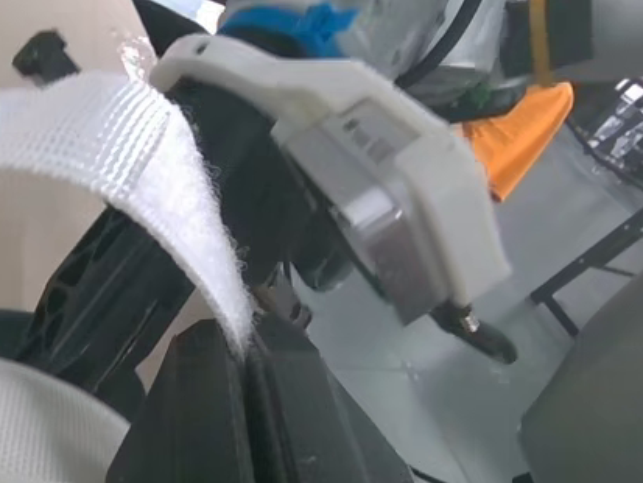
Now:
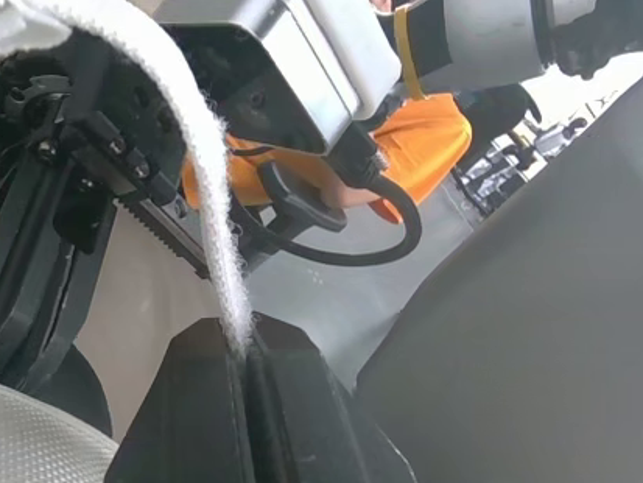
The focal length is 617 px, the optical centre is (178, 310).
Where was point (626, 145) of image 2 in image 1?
out of view
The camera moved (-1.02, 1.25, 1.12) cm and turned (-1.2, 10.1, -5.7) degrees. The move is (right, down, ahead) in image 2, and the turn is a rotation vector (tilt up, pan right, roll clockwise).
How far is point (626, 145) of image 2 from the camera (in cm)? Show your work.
Match in image 1: out of view, so can't triangulate
Estimated depth ≈ 23.5 cm
